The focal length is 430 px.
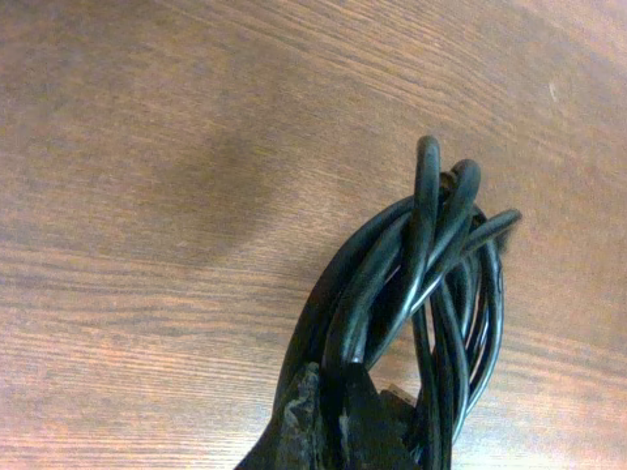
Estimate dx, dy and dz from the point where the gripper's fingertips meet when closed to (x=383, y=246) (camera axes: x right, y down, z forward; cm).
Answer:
(1.3, -3.1, 1.5)

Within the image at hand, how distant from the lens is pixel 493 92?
0.30 metres

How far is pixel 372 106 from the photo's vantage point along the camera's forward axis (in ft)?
0.89

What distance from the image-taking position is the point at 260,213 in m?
0.25

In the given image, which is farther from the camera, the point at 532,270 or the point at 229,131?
the point at 532,270

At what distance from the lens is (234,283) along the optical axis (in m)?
0.24

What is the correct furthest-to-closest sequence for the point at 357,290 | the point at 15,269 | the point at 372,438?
the point at 15,269 > the point at 357,290 > the point at 372,438

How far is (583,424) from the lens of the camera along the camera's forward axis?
13.33 inches

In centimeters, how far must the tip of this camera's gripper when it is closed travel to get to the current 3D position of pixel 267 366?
16.2

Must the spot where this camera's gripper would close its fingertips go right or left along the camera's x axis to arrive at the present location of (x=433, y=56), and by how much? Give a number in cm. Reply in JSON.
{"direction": "right", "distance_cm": 7.7}

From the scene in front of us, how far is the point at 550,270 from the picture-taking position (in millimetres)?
324

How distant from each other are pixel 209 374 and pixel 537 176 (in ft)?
0.90

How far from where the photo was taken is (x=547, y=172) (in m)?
0.32

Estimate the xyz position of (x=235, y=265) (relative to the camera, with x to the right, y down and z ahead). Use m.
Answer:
(-0.043, 0.017, 0.241)

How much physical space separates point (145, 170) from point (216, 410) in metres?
0.14

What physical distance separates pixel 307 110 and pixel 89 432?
0.683ft

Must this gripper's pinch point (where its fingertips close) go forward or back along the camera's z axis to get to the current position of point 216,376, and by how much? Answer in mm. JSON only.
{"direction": "forward", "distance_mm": 143}

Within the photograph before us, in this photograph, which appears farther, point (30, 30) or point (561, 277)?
point (561, 277)

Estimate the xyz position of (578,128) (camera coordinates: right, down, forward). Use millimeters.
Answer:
(217, -88, 333)

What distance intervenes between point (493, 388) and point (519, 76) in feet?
0.77

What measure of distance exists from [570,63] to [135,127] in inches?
12.99

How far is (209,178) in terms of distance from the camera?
0.24m

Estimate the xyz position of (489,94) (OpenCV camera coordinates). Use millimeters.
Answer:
(129, -103, 302)

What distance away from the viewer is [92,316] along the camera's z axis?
0.22 metres

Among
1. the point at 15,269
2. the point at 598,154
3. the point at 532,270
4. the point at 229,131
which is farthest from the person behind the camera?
the point at 598,154

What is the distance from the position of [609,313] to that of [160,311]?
35.9cm

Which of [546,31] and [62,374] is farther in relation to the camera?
[546,31]
